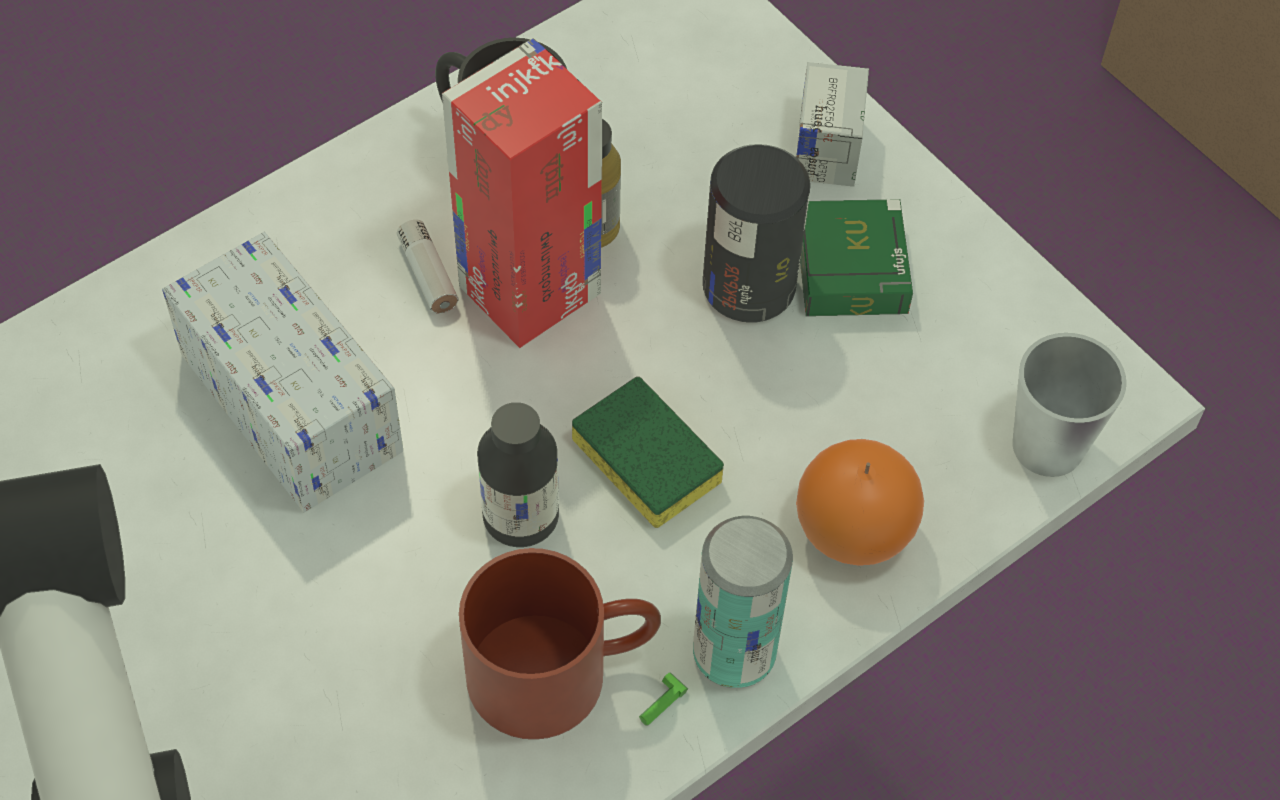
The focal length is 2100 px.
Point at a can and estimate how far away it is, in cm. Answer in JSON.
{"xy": [741, 600], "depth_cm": 121.1}
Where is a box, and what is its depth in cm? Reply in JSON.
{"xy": [525, 190], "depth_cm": 131.2}
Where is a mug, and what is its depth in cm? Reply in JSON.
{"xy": [540, 634], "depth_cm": 132.9}
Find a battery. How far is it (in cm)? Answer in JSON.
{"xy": [427, 266], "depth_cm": 146.0}
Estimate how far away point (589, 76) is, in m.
1.58
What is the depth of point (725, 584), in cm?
120.7
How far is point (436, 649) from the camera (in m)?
1.33
